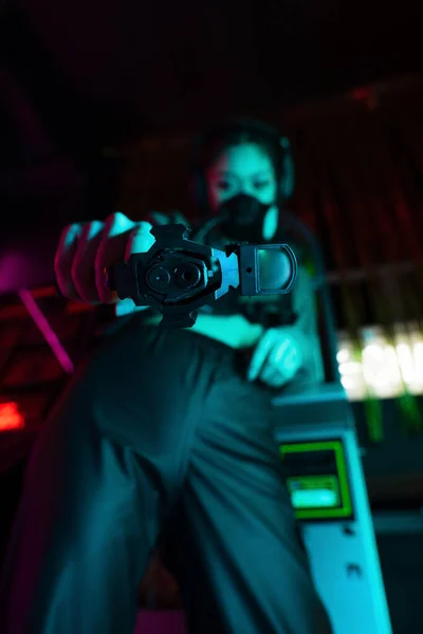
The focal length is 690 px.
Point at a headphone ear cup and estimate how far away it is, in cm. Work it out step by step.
Position in the image: (288, 176)
Edge pixels: (287, 198), (289, 152)
Apparent size = sqrt((289 - 287)^2 + (198 - 152)^2) = 46 px
True size ≈ 9.0 cm
Distance = focal length * true size / apparent size = 690 * 9.0 / 46 = 135.0 cm
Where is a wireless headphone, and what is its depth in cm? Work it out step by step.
Position in the image: (235, 129)
Edge pixels: (191, 164), (290, 149)
Apparent size = sqrt((290 - 191)^2 + (164 - 149)^2) = 100 px
True size ≈ 19.3 cm
Distance = focal length * true size / apparent size = 690 * 19.3 / 100 = 133.2 cm
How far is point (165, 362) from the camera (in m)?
0.978
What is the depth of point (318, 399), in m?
1.195
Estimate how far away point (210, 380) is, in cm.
101.7
